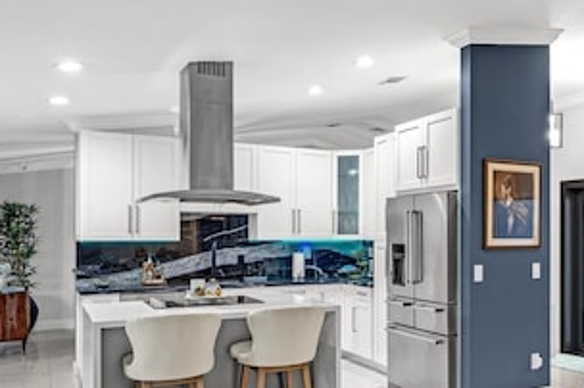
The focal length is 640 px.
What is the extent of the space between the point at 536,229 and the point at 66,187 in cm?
736

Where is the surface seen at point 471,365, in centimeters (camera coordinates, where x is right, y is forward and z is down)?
(133, 451, 127)

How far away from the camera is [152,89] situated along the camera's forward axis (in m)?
5.66

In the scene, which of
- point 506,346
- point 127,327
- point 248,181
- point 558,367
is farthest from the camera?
point 248,181

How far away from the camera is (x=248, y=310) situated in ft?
13.8

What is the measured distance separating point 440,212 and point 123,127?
3.95m

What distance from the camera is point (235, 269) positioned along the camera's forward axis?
760cm

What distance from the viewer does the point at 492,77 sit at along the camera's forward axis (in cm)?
462

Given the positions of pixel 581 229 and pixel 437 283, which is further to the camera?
pixel 581 229

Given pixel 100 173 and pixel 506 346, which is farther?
pixel 100 173

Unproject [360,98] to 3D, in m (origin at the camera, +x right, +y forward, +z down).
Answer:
(0.68, 6.23, -0.91)

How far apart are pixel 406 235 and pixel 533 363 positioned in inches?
56.6

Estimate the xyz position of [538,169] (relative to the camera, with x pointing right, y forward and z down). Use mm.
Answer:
(1917, 4777, -188)

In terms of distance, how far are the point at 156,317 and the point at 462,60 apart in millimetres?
2783

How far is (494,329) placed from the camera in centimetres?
460

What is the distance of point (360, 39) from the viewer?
4.44 metres

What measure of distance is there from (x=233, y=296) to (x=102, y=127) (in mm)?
2764

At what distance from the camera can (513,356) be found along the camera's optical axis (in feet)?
15.2

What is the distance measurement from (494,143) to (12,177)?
7533 millimetres

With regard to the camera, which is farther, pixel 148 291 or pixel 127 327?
pixel 148 291

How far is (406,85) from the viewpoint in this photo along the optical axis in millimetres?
5773

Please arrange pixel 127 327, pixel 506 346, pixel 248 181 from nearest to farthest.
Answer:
pixel 127 327, pixel 506 346, pixel 248 181

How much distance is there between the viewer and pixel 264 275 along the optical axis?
25.4ft
